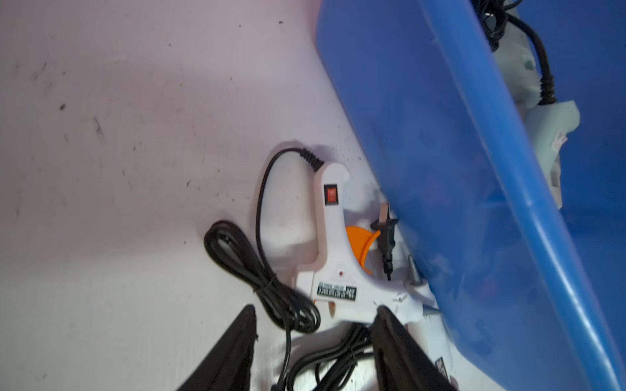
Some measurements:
Q1. Of the spot at pixel column 297, row 201 and the blue box near column 442, row 152, which one is farther from the camera?
1) the blue box near column 442, row 152
2) the spot at pixel column 297, row 201
A1. 2

Q2. Of the spot at pixel column 510, row 117 and the spot at pixel column 243, row 251, which one is farther from the camera?
1) the spot at pixel column 243, row 251
2) the spot at pixel column 510, row 117
A2. 1

Q3. Of the spot at pixel column 531, row 125 and the spot at pixel column 55, row 111, which one is farther from the camera?
1) the spot at pixel column 531, row 125
2) the spot at pixel column 55, row 111
A3. 1

Q4. Of the spot at pixel column 414, row 355 and the table near column 115, row 169, which one is farther from the camera?
1) the table near column 115, row 169
2) the spot at pixel column 414, row 355
A4. 1

Q5. Of the spot at pixel column 350, row 119 and the white glue gun near column 334, row 269, which one is farther from the camera?
1) the spot at pixel column 350, row 119
2) the white glue gun near column 334, row 269
A5. 1

Q6. Distance of the blue box near column 442, row 152 relative to the table near column 115, row 169?
1) 8 in
2) 4 in
A6. 1

Q7. Could you tell me how far apart the spot at pixel column 297, row 201 and the white glue gun near column 334, row 269 really are? Round it.
A7. 2 in

Q8. Please compute the straight-line distance between the spot at pixel column 243, row 251 and the spot at pixel column 531, row 125.
1) 5 in
2) 44 in
3) 10 in
4) 20 in
A8. 3

